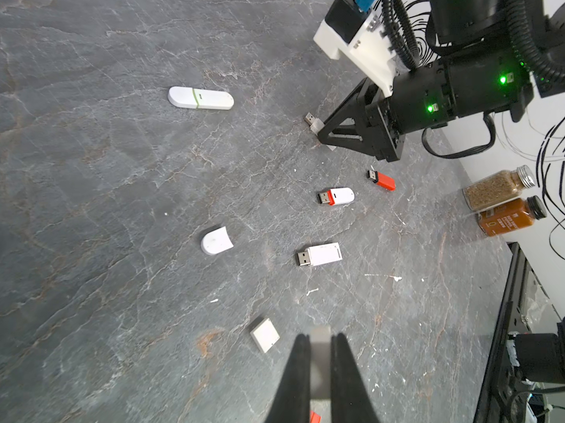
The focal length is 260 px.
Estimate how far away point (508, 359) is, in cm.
40.8
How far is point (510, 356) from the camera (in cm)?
41.1
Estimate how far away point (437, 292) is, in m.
0.377
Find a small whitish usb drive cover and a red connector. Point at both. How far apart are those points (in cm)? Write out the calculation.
Small whitish usb drive cover: pixel (185, 97), depth ≈ 23.7 cm
Red connector: pixel (382, 180), depth ≈ 38.2 cm
Gap across the image ≈ 22.2 cm
Depth gap = 38.2 - 23.7 = 14.5 cm
Distance = sqrt(gap across the image^2 + depth gap^2) = sqrt(22.2^2 + 14.5^2) = 26.5 cm
